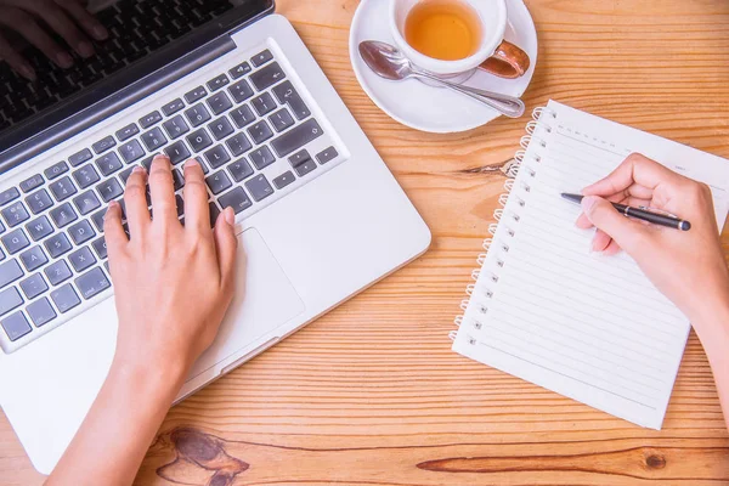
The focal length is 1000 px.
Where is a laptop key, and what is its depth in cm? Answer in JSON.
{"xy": [297, 137], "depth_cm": 79.7}
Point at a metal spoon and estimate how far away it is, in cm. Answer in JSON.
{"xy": [406, 69], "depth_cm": 81.4}
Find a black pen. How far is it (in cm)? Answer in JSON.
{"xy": [640, 214], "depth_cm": 77.9}
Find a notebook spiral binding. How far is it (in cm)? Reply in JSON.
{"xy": [502, 214], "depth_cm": 81.8}
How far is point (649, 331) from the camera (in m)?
0.794
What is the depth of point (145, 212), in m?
0.779
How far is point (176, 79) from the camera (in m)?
0.807
